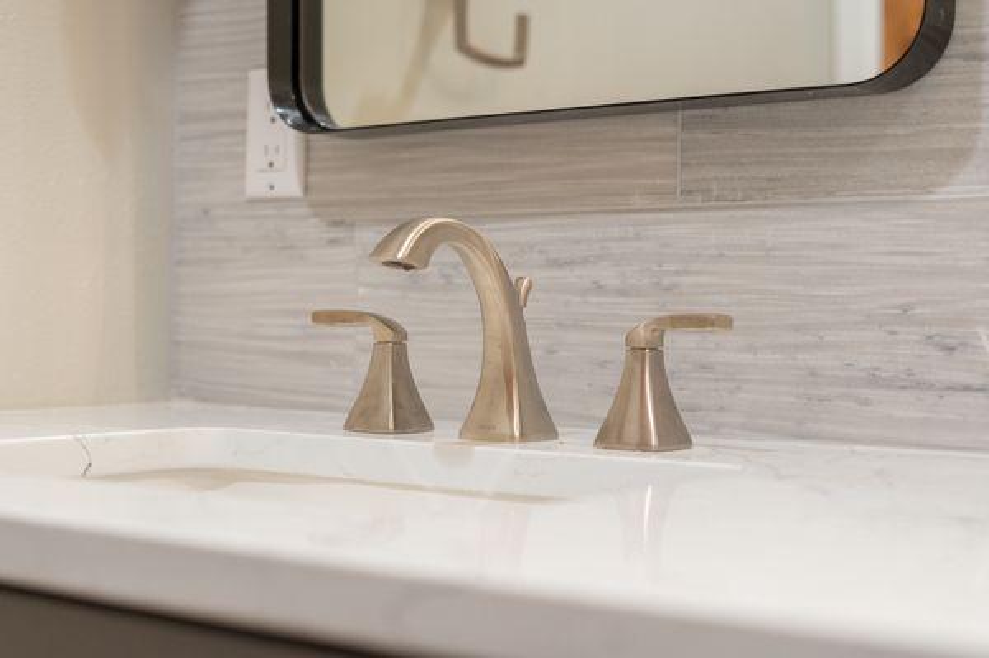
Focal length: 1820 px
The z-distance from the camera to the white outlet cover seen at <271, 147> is 1.56 m.
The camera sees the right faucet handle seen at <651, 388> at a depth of 1.26 m.
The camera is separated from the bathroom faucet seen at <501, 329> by 1.30 m.
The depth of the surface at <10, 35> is 1.47 m.
